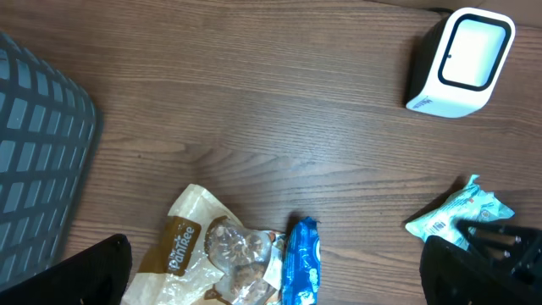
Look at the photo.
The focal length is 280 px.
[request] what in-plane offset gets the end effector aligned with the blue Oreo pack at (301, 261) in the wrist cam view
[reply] right 0.038 metres, down 0.206 metres
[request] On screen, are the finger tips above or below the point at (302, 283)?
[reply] above
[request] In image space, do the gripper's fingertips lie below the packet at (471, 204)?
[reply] yes
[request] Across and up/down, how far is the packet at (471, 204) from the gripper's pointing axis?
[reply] right 0.275 metres, down 0.157 metres
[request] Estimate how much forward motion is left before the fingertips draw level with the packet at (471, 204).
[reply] ~0.237 metres
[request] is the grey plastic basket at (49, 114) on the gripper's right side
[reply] no
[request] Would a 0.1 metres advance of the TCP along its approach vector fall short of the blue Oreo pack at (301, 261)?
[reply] yes
